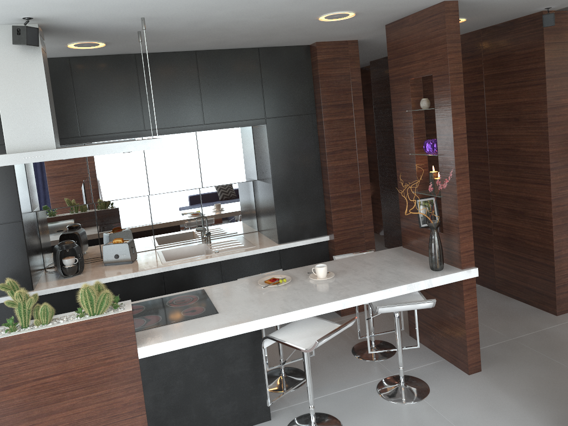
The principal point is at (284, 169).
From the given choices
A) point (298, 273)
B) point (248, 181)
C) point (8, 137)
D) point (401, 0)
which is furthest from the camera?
point (248, 181)

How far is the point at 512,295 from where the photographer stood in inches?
183

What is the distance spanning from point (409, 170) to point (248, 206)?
1913mm

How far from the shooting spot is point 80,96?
3.88 metres

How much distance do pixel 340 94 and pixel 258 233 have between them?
165 centimetres

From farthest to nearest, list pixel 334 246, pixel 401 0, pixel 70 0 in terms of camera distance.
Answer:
pixel 334 246 → pixel 401 0 → pixel 70 0

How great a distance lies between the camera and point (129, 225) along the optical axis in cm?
471

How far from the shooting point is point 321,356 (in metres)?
3.90

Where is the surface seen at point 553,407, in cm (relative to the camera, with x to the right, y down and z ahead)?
(164, 145, 297)

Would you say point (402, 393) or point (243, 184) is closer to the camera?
point (402, 393)

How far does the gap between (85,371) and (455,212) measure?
8.07 feet

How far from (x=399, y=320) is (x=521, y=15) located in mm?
2694

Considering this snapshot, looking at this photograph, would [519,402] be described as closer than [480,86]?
Yes

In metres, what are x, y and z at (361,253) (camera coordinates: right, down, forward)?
(0.65, 0.70, 4.09)

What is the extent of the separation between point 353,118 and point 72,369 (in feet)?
9.98

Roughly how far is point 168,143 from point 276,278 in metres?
1.81

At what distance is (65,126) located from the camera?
3.86 metres

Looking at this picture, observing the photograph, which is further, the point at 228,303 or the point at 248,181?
the point at 248,181

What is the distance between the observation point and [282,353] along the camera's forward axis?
11.7 feet

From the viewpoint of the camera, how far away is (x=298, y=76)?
14.7ft

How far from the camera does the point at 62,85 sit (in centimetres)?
383

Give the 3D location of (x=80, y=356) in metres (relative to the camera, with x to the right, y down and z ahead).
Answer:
(-1.06, 0.98, 2.56)

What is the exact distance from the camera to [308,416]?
10.2 feet
